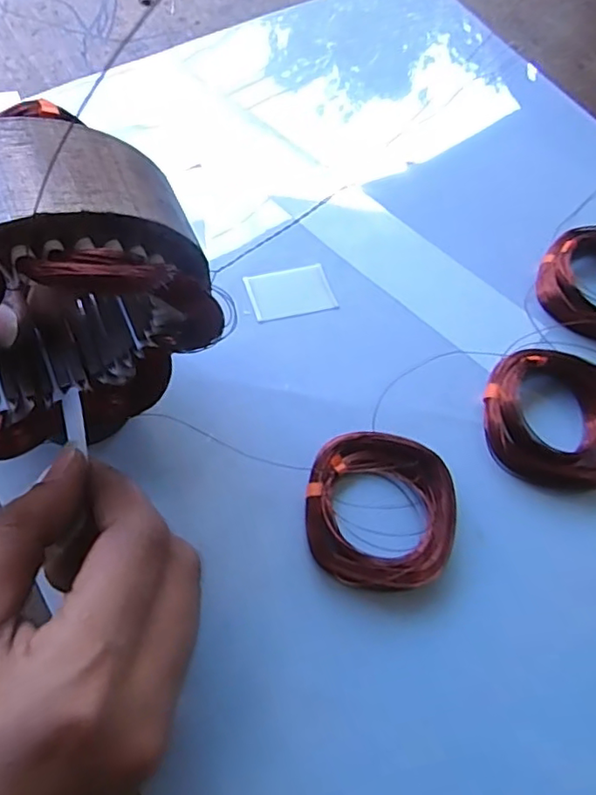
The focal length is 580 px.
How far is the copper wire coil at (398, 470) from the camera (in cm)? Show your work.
Endpoints: (378, 432), (378, 592)
Physical size: about 6.8 cm
Size in pixels = 592 - 432 = 160 px
Depth = focal length * physical size / size in pixels = 580 * 6.8 / 160 = 24.6 cm
